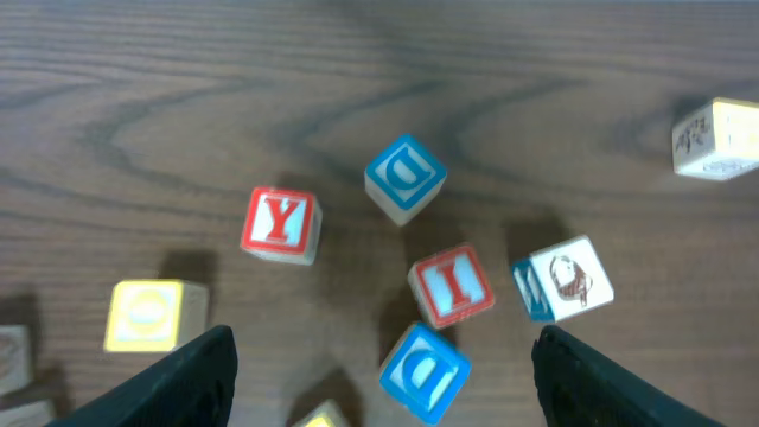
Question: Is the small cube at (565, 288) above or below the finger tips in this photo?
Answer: above

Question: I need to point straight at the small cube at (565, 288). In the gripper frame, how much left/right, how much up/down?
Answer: right by 82 mm, down by 33 mm

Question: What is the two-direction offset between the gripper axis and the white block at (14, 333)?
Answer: left by 178 mm, down by 62 mm

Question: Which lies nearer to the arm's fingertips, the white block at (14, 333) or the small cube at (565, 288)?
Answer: the small cube

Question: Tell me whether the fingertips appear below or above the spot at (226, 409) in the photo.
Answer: above

